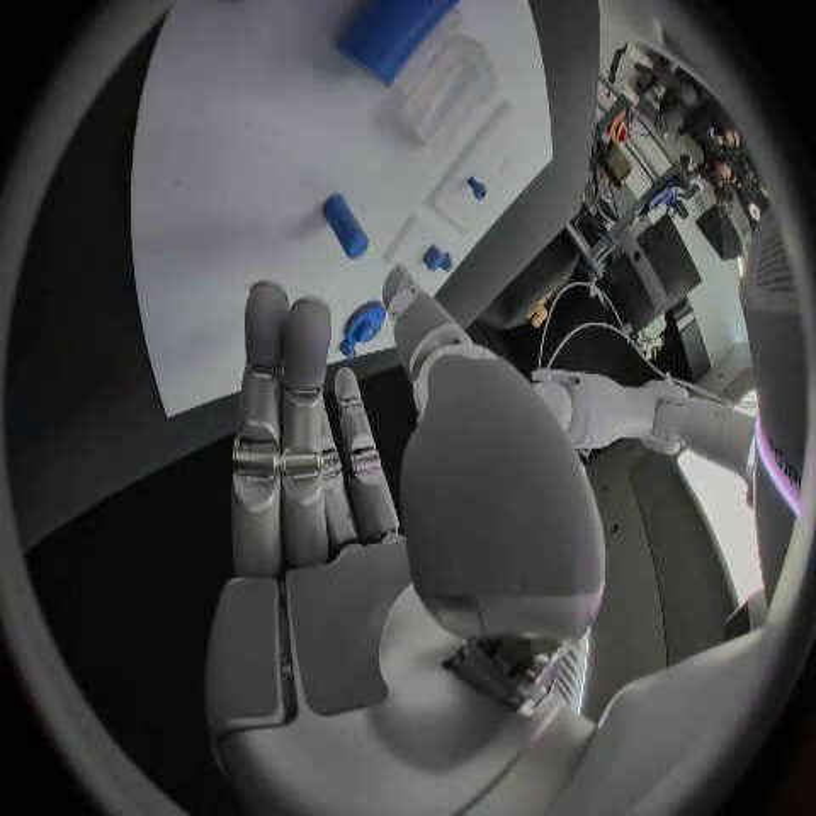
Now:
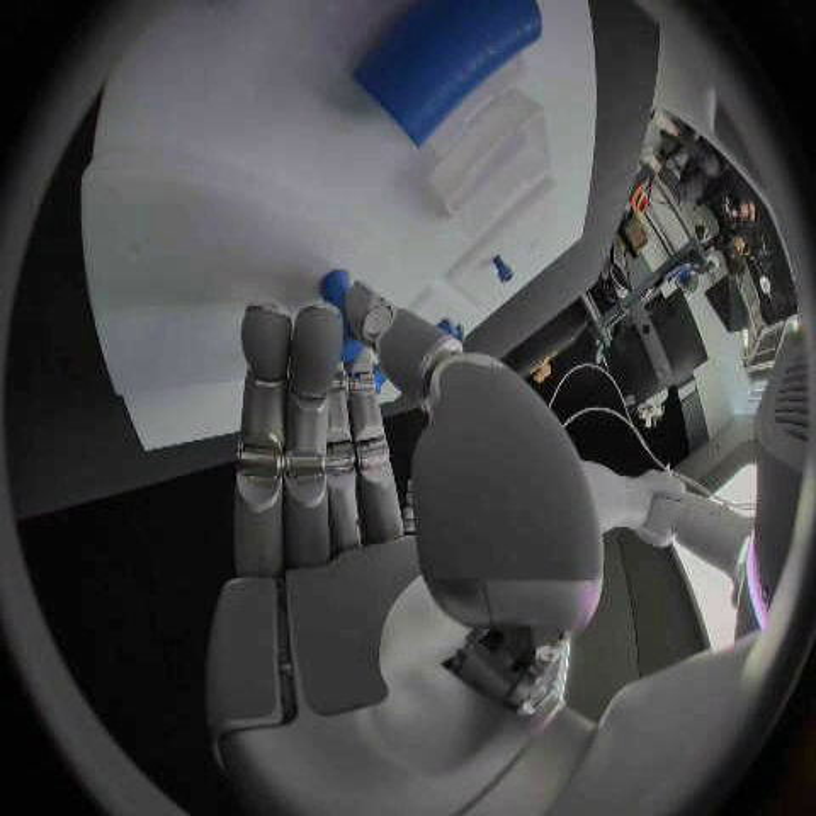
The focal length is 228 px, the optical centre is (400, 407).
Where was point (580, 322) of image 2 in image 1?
[570, 259]
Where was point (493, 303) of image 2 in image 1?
[477, 229]
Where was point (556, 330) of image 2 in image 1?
[548, 267]
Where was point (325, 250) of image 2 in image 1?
[323, 183]
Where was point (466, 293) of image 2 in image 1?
[448, 217]
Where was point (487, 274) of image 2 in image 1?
[465, 195]
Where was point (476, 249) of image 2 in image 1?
[451, 172]
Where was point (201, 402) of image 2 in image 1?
[218, 352]
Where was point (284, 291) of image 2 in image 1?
[291, 223]
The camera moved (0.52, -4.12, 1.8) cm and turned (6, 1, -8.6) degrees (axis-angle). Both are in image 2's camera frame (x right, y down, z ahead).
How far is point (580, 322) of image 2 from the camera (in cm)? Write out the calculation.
Same point in image 1: (570, 259)
Lens distortion: too large to triangulate
Estimated depth ≈ 105.6 cm
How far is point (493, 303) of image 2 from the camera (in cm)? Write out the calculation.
Same point in image 1: (477, 229)
Lens distortion: too large to triangulate
Estimated depth ≈ 28.5 cm
